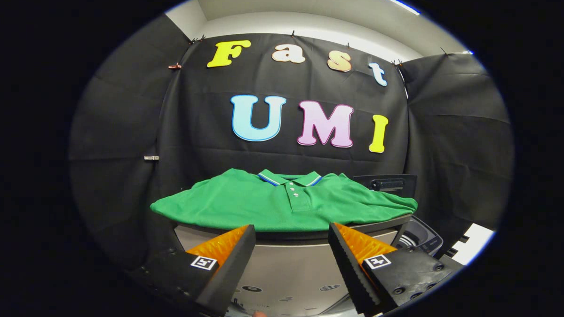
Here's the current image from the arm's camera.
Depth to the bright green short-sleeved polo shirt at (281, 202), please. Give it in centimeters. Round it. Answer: Approximately 24 cm.
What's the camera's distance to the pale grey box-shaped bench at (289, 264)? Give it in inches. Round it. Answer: Approximately 7 in.
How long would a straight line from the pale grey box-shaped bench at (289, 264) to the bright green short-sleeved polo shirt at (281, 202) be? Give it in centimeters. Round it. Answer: Approximately 12 cm.
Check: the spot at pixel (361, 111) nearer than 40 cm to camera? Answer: No.
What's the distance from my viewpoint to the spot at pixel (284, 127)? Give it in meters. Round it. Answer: Approximately 0.90 m.
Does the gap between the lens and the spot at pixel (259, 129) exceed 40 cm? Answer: Yes.
